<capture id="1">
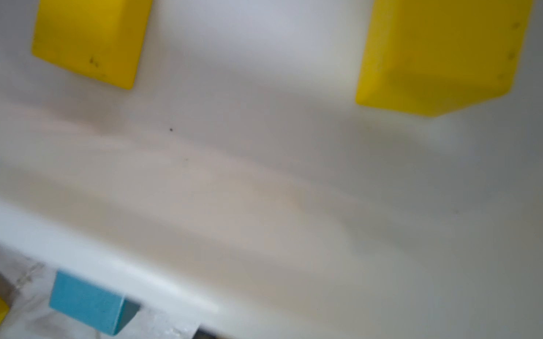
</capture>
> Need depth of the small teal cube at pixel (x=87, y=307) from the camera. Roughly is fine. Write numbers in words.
Eight centimetres
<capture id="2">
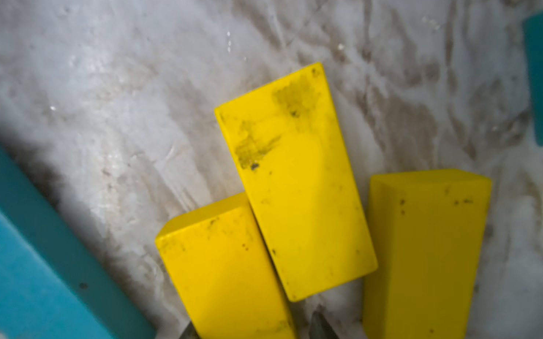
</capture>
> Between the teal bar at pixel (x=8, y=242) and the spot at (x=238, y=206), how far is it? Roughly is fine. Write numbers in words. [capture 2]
Seven centimetres
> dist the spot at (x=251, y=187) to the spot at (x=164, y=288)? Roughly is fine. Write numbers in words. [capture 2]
Five centimetres
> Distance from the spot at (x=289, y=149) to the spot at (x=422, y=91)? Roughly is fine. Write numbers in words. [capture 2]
Five centimetres
